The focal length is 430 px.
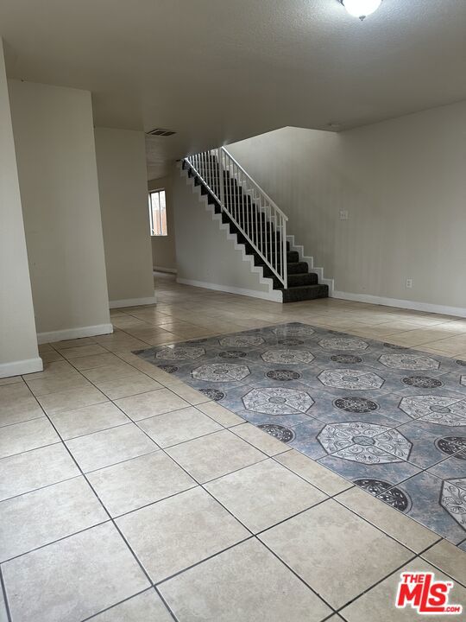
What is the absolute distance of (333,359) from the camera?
356 centimetres

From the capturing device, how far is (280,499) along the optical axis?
172 centimetres

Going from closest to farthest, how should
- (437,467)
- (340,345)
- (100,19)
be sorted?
(437,467)
(100,19)
(340,345)

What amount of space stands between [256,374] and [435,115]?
4083 mm

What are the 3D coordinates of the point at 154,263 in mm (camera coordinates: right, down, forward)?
(-2227, -1341, 12219)

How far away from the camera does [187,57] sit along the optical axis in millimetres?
3521

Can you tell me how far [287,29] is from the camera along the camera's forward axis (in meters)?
3.08

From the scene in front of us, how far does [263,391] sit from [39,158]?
3.12m

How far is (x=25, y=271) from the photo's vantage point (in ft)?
11.1

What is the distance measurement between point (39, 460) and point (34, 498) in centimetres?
32

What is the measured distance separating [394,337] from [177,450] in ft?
9.51

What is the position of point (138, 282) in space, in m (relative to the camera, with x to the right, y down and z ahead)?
(-1.42, -0.43, 6.43)

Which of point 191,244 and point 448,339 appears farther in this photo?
point 191,244

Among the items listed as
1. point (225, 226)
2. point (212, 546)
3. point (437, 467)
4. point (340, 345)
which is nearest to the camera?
point (212, 546)

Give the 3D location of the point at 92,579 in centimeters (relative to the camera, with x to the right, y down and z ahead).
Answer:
(-44, 85, 135)

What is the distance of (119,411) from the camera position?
8.59 ft

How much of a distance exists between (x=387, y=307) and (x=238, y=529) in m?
4.88

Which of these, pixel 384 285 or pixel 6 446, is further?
pixel 384 285

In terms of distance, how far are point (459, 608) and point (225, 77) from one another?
414 centimetres

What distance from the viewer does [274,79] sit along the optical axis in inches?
159

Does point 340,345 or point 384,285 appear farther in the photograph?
point 384,285

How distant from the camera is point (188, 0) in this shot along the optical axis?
2658 mm

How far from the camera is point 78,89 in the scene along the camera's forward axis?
422 cm
